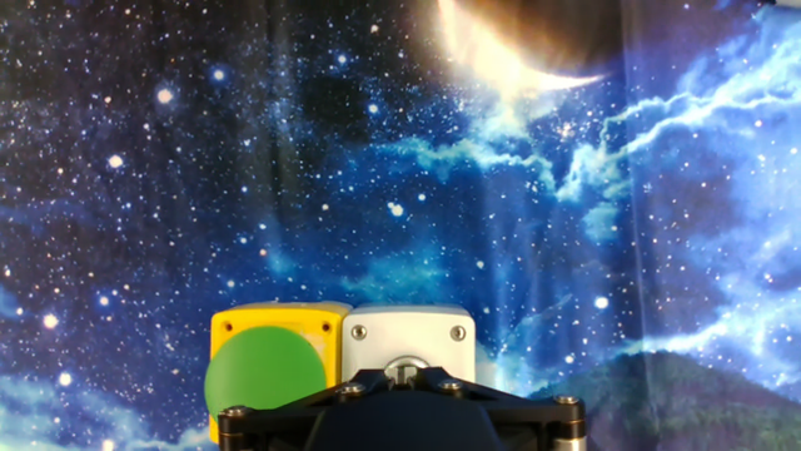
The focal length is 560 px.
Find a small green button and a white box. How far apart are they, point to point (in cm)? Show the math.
Small green button: pixel (265, 373), depth ≈ 28.2 cm
White box: pixel (391, 332), depth ≈ 29.5 cm
Offset across the image ≈ 6.5 cm
Depth offset = 29.5 - 28.2 = 1.3 cm
Straight-line distance = √(offset across the image² + depth offset²) = √(6.5² + 1.3²) = 6.6 cm
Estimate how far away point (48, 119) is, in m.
0.376
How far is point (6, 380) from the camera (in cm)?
36.9
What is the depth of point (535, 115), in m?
0.369
